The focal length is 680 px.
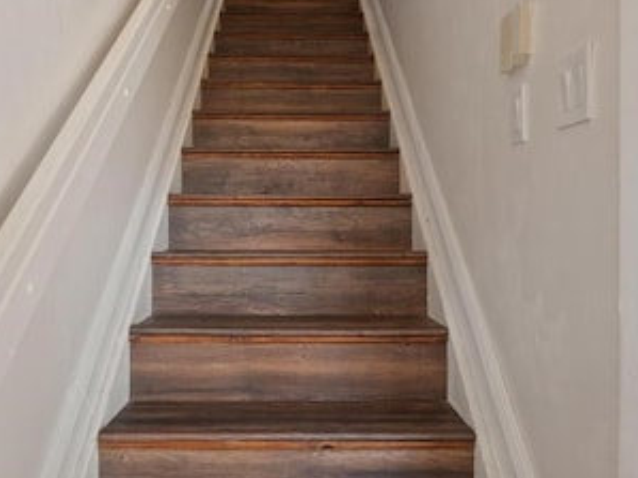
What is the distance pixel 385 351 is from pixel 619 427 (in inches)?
30.4

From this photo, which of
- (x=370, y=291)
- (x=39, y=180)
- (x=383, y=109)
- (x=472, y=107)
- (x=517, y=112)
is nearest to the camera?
(x=39, y=180)

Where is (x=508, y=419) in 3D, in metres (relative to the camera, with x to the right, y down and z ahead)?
(0.35, 0.33, 1.26)

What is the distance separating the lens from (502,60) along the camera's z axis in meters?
1.25

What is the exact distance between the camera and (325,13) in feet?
11.1

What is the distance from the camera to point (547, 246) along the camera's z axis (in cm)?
110

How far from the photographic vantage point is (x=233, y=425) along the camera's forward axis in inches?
54.9

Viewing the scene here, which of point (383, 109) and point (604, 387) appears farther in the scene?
point (383, 109)

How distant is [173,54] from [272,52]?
2.85ft

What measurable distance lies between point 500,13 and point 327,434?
35.0 inches

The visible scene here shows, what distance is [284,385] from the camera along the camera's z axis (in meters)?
1.59

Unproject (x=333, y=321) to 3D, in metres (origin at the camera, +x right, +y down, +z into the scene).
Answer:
(0.04, 0.21, 1.72)

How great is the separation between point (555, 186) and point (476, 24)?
54 centimetres

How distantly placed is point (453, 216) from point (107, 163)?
2.70ft

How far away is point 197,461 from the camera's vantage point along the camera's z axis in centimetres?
135

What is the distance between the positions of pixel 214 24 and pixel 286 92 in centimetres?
81

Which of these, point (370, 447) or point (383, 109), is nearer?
point (370, 447)

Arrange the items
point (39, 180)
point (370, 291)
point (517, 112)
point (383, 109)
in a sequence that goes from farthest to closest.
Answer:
1. point (383, 109)
2. point (370, 291)
3. point (517, 112)
4. point (39, 180)

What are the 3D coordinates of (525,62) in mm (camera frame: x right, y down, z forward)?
(353, -302, 1174)

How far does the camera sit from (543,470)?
1.12m

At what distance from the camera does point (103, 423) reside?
4.57 ft

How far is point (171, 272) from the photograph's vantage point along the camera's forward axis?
5.98 feet

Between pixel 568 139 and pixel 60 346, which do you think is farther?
pixel 60 346
